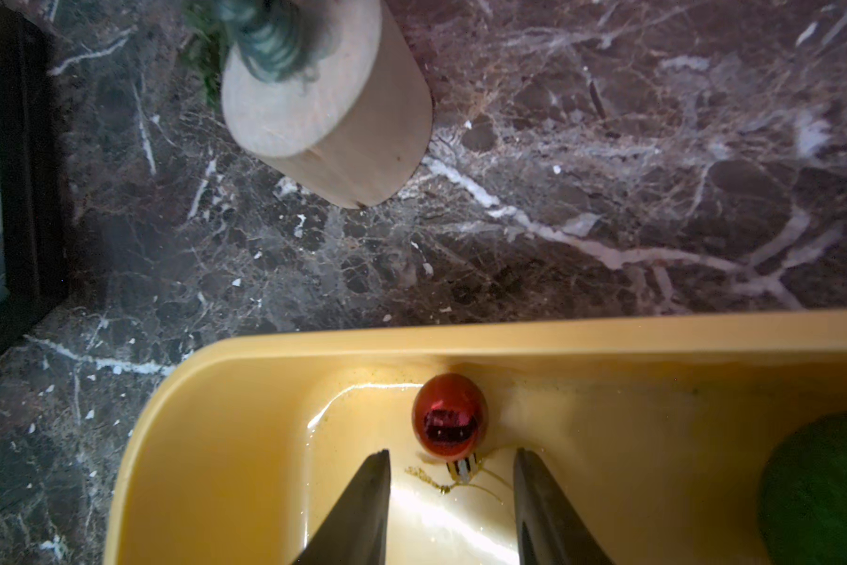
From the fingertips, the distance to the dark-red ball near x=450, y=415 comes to 1.6 cm.
